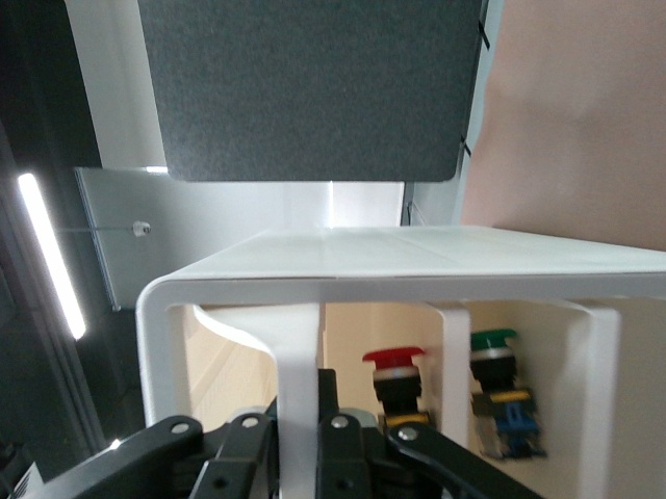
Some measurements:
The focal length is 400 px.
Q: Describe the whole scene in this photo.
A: The view looks into a white, open-fronted container with compartments, two of which each hold a push-button switch. Black gripper fingers reach in from the bottom edge. Behind the container are a dark grey panel, a pinkish-tan surface and a bright strip light, and the scene appears to be turned on its side.
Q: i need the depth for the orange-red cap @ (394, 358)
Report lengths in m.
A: About 0.243 m
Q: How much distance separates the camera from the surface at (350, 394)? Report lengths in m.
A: About 0.281 m
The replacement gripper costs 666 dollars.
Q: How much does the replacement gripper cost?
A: 666 dollars
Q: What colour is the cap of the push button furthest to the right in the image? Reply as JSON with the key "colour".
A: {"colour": "green"}
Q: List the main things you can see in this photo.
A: There is a white container with compartments, two push-button switches, a black gripper, a dark grey panel, a pinkish-tan surface and a strip light.
